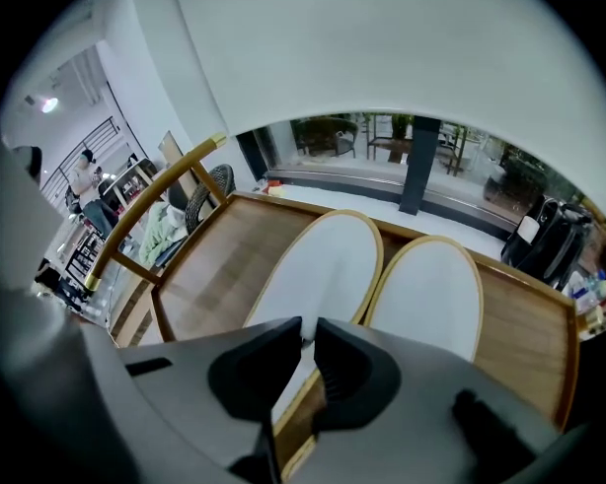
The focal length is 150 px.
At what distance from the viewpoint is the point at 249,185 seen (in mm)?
955

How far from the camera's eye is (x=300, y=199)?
0.776 m

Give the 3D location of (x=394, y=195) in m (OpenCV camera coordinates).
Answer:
(0.388, -0.201, 0.562)

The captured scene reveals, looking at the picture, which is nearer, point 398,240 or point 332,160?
point 398,240

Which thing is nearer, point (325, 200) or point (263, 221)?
point (263, 221)

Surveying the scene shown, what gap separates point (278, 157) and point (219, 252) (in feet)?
3.381

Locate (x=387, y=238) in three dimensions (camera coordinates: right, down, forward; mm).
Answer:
(102, -5, 166)

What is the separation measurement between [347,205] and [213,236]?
0.558m

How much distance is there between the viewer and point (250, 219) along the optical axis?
268 mm

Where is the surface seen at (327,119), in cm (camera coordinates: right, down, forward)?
(16.0, -84.9, 86.0)

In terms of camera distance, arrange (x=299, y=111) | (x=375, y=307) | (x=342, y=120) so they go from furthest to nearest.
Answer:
1. (x=342, y=120)
2. (x=299, y=111)
3. (x=375, y=307)

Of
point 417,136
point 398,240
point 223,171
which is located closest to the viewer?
point 398,240

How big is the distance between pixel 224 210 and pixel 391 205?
623 mm

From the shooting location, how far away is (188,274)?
0.235 m

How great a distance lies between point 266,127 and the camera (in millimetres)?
855

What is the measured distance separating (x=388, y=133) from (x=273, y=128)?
74.2cm

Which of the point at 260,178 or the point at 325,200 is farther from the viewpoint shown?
the point at 260,178

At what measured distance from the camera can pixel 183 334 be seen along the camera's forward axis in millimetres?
170

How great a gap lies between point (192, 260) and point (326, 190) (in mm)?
682

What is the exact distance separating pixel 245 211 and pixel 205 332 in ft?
0.733

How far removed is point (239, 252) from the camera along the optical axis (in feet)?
0.750

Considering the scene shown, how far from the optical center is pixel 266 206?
0.907 feet

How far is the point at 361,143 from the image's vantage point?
2.566 feet
